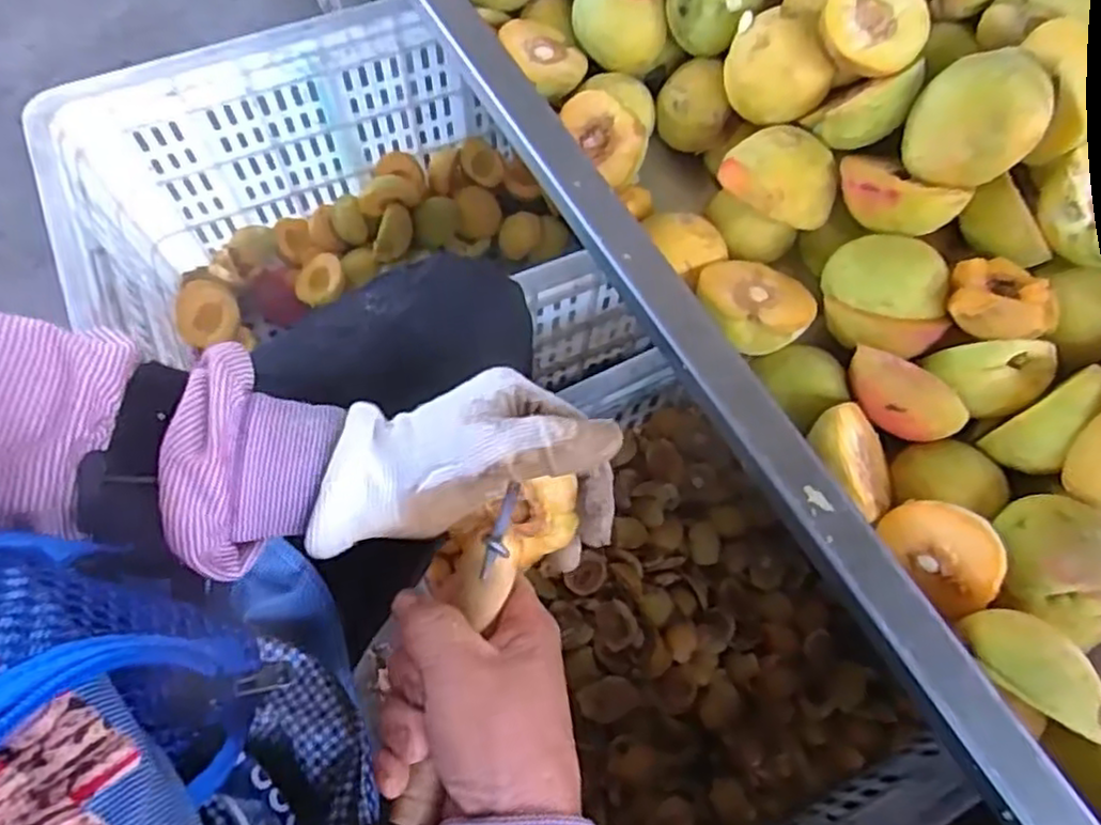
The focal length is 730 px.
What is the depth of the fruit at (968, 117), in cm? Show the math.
Endpoints: (907, 117), (1052, 117)
Actual span ≈ 7.2 cm
Span in the image = 1052 − 907 = 145 px
Depth = focal length × actual span / span in the image = 730 × 7.2 / 145 = 36.2 cm
